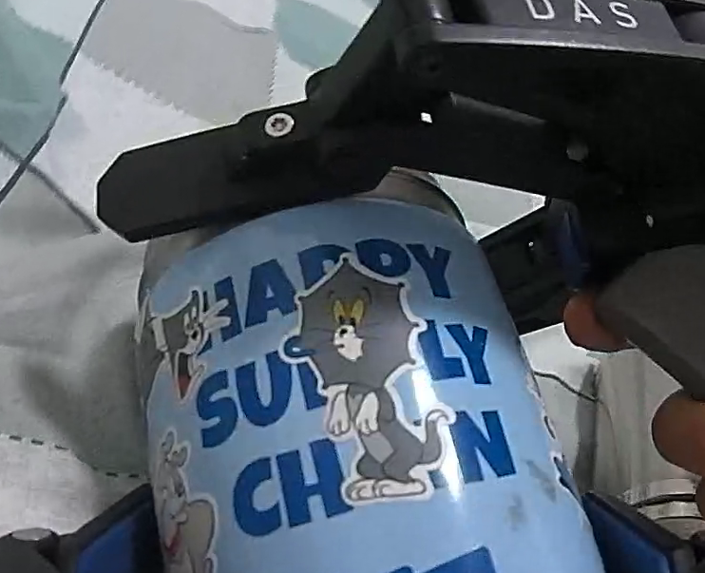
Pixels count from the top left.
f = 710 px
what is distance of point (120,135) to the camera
roughly 25.6 cm
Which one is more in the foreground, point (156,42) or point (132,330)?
point (132,330)
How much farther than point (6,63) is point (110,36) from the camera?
roughly 6.3 cm
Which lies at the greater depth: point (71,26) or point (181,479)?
point (71,26)
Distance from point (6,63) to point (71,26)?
roughly 5.7 cm
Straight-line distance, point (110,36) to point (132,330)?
roughly 17.9 cm
